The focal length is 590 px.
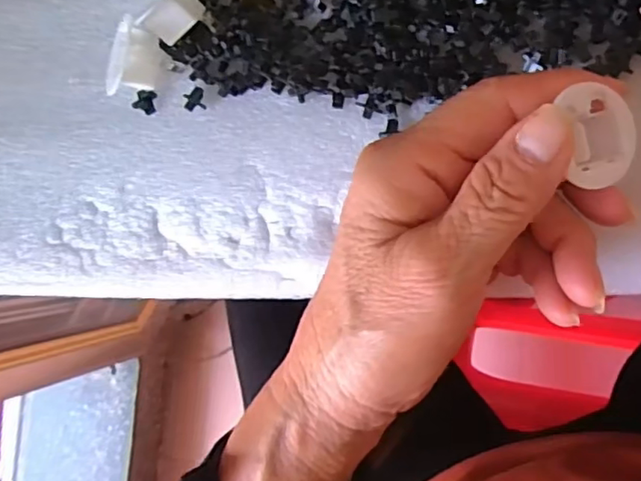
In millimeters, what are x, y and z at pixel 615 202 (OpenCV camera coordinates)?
(99, -13, 183)

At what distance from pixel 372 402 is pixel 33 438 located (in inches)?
43.55

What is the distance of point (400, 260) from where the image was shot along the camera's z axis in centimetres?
16.6

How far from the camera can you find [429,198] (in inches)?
6.77

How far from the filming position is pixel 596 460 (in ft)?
0.993

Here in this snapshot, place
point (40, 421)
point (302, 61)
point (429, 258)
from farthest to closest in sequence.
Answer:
point (40, 421) → point (302, 61) → point (429, 258)

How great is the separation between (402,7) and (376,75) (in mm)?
28

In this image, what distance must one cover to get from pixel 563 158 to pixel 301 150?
11.9 centimetres

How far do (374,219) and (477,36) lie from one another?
96 millimetres

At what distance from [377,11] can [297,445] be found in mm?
155

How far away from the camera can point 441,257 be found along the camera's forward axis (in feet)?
0.525

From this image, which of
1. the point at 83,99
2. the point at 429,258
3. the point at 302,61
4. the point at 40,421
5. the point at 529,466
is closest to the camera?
the point at 429,258

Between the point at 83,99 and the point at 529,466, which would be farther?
the point at 529,466

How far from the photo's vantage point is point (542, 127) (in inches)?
6.20

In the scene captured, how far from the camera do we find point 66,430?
44.05 inches

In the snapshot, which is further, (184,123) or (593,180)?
(184,123)

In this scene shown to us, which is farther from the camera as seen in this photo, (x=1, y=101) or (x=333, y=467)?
(x=1, y=101)

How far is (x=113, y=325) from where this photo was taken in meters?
0.907

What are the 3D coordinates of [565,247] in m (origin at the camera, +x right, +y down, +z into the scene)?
(0.081, 0.002, 0.184)

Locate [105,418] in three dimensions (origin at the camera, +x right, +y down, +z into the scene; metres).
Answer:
(-0.335, 0.287, 1.105)

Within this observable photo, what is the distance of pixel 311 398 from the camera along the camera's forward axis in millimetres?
189

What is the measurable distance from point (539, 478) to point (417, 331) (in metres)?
0.198

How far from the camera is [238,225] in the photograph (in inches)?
10.35
